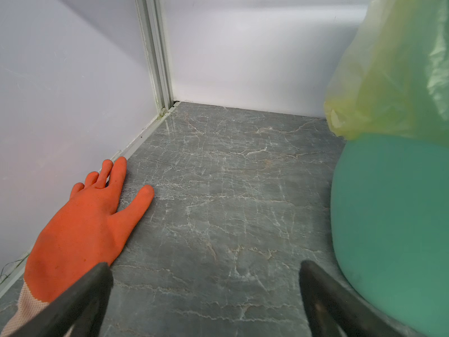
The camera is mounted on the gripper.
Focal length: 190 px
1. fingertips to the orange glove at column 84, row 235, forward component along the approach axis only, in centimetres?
8.9 centimetres.
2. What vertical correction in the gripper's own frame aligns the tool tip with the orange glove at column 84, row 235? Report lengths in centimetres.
6.5 centimetres down.
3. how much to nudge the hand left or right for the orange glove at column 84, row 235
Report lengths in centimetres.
12.2 centimetres left.
